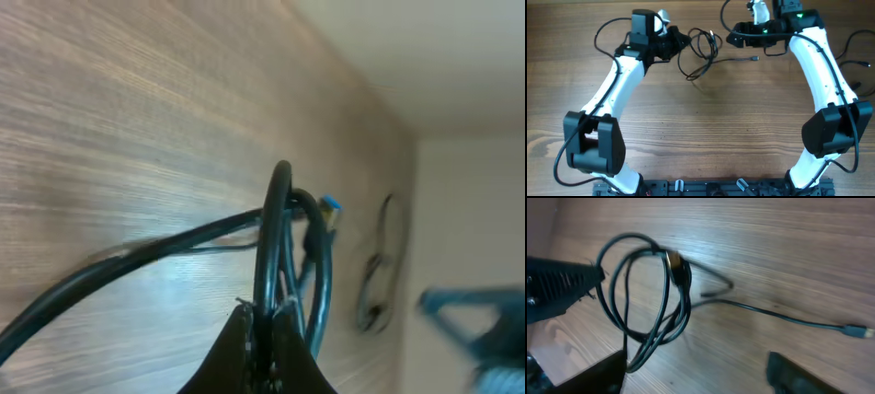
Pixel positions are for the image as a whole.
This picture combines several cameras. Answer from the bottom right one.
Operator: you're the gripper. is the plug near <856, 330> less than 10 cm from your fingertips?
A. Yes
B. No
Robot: B
